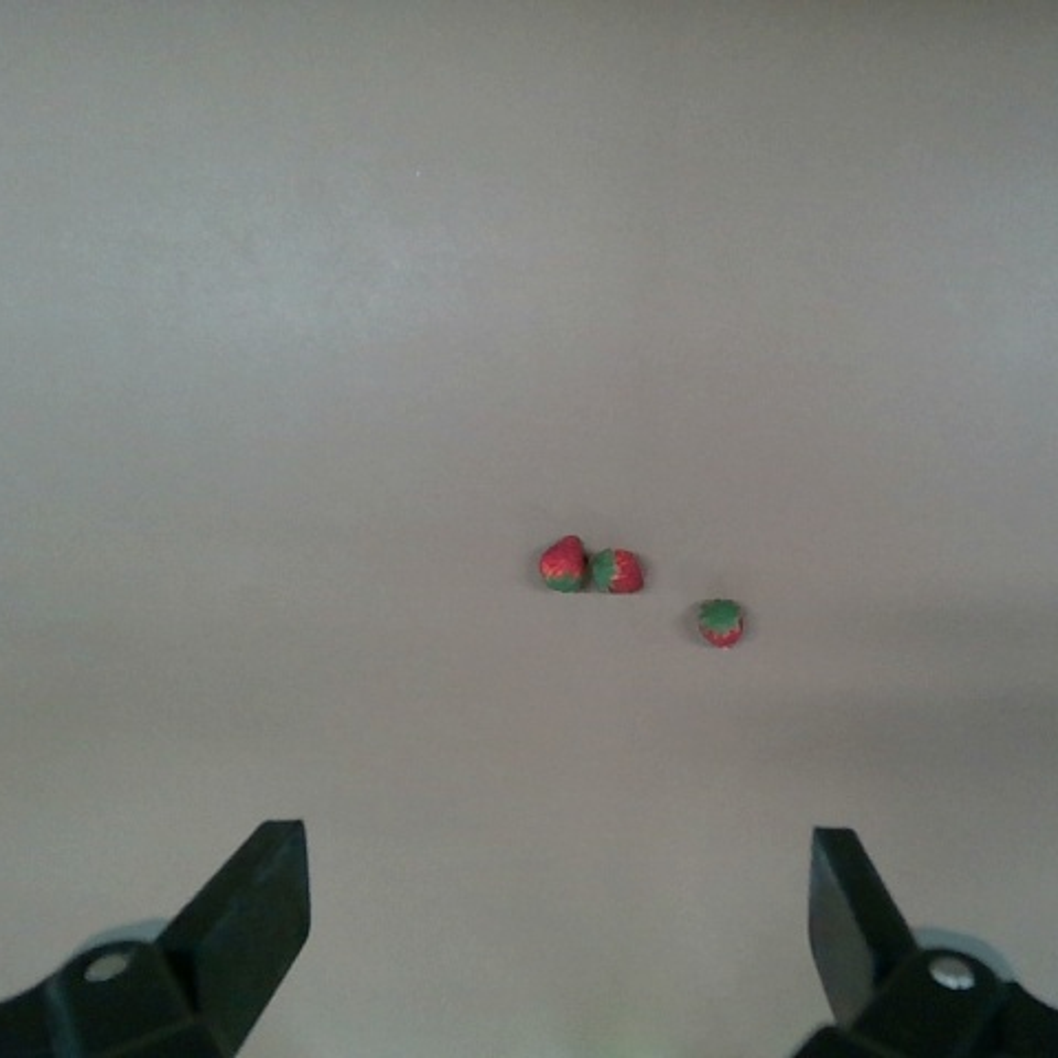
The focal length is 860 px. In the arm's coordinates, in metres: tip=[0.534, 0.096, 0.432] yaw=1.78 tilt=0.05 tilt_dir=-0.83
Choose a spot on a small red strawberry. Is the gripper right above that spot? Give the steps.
Small red strawberry: at (613, 567)
Spot straight below the gripper: (626, 531)
Offset right in the picture ≈ -0.008 m
Offset up in the picture ≈ -0.021 m
Picture right, in the arm's axes = (cos(yaw), sin(yaw)) = (cos(1.78), sin(1.78)) = (-0.208, 0.978)
Picture up, in the arm's axes = (-sin(yaw), cos(yaw)) = (-0.978, -0.208)
Move = offset right · picture right + offset up · picture up = -0.008 · (-0.208, 0.978) + (-0.021) · (-0.978, -0.208) = (0.022, -0.003) m
Target = tip + move = (0.534, 0.096) + (0.022, -0.003) = (0.556, 0.093) m
Distance to move = √(0.022² + (-0.003)²) = 0.022 m
Lined up (within 0.02 m)? 0.022 ≥ 0.02, so no
